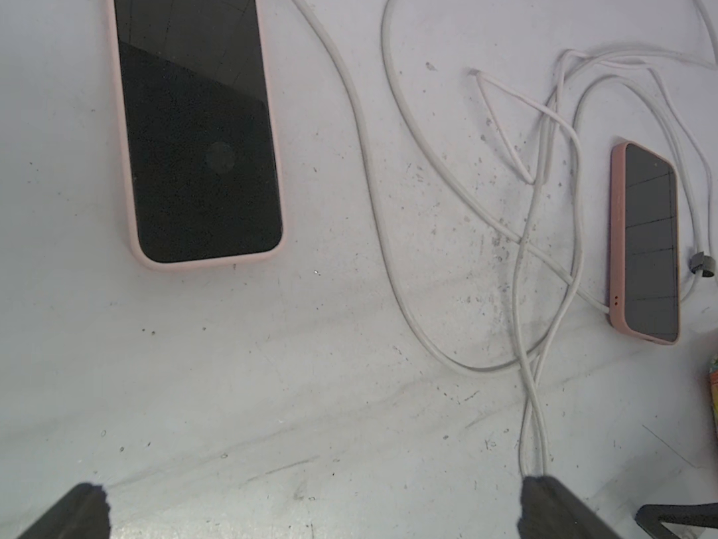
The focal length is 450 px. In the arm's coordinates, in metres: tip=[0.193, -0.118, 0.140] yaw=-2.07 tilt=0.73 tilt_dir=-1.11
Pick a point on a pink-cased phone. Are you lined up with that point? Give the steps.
Pink-cased phone: at (110, 2)
Spot straight below the gripper: (171, 389)
Error right in the image ≈ -0.032 m
Error up in the image ≈ 0.163 m
Image right, in the arm's axes = (cos(yaw), sin(yaw)) = (cos(-2.07), sin(-2.07)) = (-0.479, -0.878)
Image up, in the arm's axes = (-sin(yaw), cos(yaw)) = (0.878, -0.479)
Move = error right * image right + error up * image up = -0.032 * (-0.479, -0.878) + 0.163 * (0.878, -0.479) = (0.158, -0.050) m
Goal = tip + move = (0.193, -0.118) + (0.158, -0.050) = (0.351, -0.168) m
Distance to move = sqrt(0.158^2 + (-0.050)^2) = 0.166 m
Lined up (within 0.02 m)? 0.166 >= 0.02, so no
